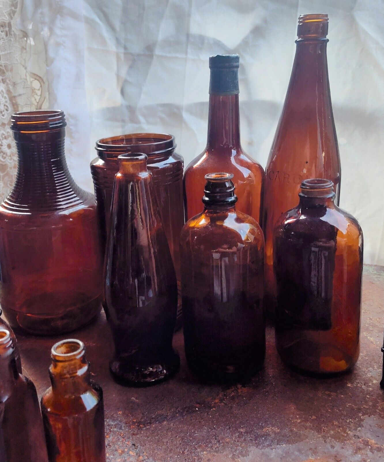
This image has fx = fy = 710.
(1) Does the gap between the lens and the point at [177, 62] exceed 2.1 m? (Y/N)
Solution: N.
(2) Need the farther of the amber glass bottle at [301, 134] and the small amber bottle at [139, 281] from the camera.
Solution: amber glass bottle
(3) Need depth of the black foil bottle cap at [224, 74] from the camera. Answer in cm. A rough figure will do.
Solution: 67
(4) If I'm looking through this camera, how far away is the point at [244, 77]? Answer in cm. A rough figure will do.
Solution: 87
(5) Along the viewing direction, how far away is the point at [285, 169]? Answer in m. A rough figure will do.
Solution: 0.74
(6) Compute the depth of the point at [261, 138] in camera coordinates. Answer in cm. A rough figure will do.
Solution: 89
